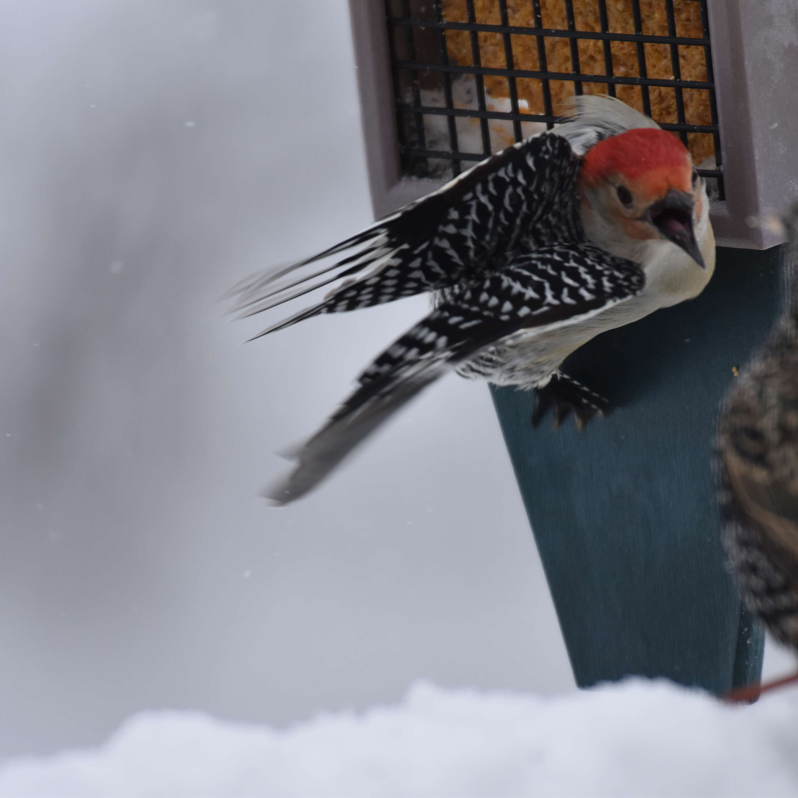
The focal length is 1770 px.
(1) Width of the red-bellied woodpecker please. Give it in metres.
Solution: 0.099 meters.
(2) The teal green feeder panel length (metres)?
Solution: 0.173 meters.
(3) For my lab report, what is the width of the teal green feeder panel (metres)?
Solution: 0.080 meters.
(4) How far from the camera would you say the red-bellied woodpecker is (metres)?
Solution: 0.631 meters.
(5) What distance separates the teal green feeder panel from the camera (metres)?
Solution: 0.698 meters.
